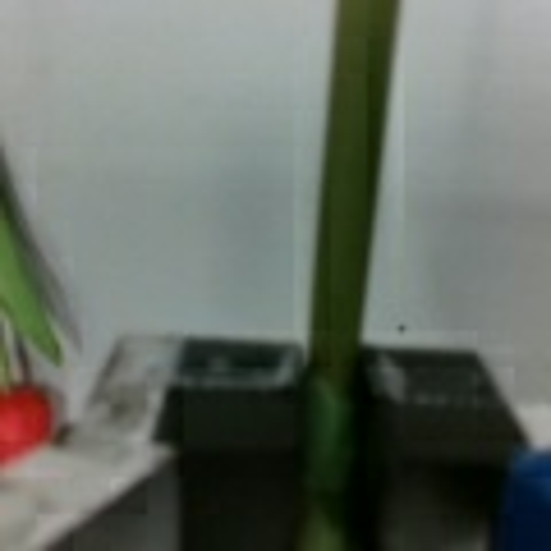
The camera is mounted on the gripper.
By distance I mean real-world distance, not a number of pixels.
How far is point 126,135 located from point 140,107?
About 1.2cm.

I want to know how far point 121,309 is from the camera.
About 30.7cm.

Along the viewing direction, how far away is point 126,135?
About 28.4cm.

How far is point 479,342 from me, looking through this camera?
About 31.7cm.

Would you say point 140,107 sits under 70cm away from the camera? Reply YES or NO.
YES.

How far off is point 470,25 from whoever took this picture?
About 27.7cm.

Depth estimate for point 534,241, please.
About 30.4cm.

